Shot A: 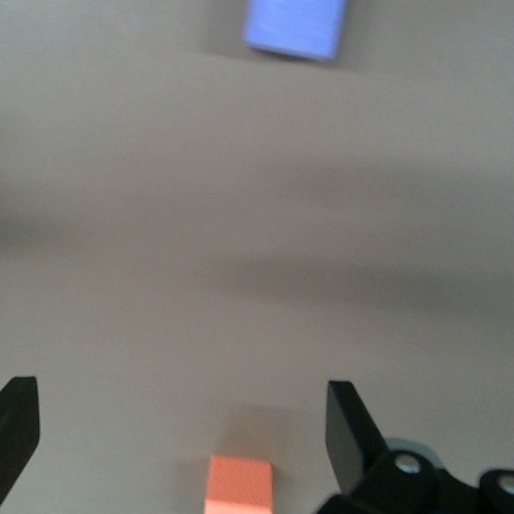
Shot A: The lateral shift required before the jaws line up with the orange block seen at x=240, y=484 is 3 cm to the right.
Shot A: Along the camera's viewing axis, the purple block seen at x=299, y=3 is 32 cm out.
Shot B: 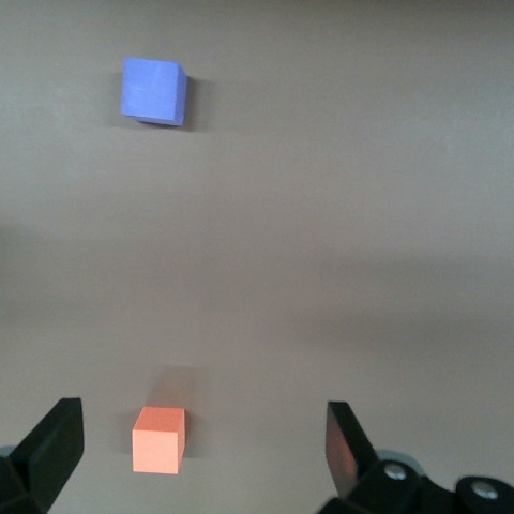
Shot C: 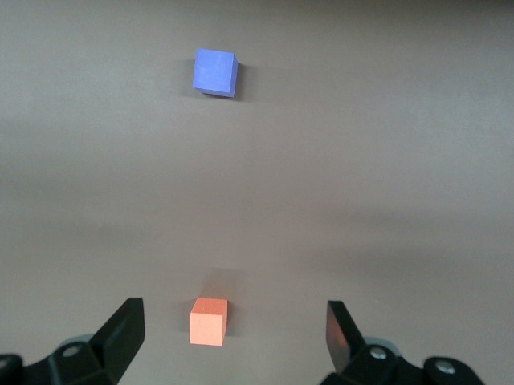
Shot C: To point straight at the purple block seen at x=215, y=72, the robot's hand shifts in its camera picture up.
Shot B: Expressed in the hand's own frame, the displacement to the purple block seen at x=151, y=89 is 8 cm to the left, 21 cm up and 32 cm forward.
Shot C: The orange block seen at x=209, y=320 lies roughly 45 cm from the fingertips.
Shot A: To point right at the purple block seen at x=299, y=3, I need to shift 7 cm to the right and 18 cm up.
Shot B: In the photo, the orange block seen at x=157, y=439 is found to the left of the gripper.
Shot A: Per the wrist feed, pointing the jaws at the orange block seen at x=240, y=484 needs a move down.
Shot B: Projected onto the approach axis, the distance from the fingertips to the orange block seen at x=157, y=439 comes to 36 cm.
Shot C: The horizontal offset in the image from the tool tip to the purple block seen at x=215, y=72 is 6 cm to the left.
